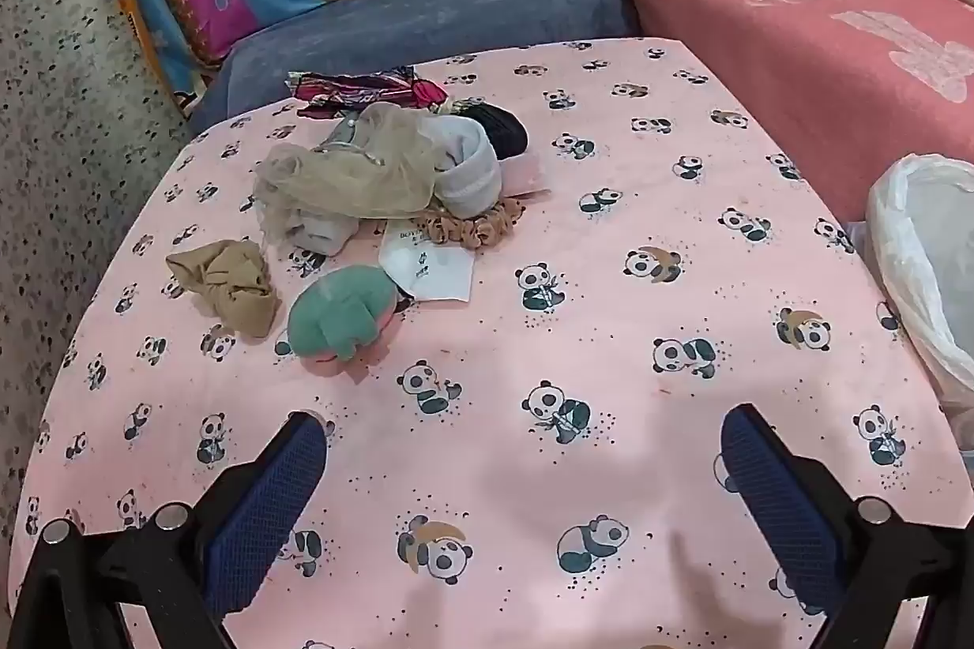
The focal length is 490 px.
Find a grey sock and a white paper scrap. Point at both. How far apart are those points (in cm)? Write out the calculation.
Grey sock: at (471, 167), depth ≈ 29.5 cm
White paper scrap: at (428, 266), depth ≈ 30.1 cm
Offset in the image plane ≈ 6.7 cm
Depth offset = 30.1 - 29.5 = 0.6 cm
Total distance = √(offset in the image plane² + depth offset²) = √(6.7² + 0.6²) = 6.7 cm
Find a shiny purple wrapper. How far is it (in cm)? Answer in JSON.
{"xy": [353, 88], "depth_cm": 37.4}
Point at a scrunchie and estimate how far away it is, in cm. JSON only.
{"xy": [471, 226], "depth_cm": 30.7}
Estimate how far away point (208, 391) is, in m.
0.270
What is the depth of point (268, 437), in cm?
24.5
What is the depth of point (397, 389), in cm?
25.9
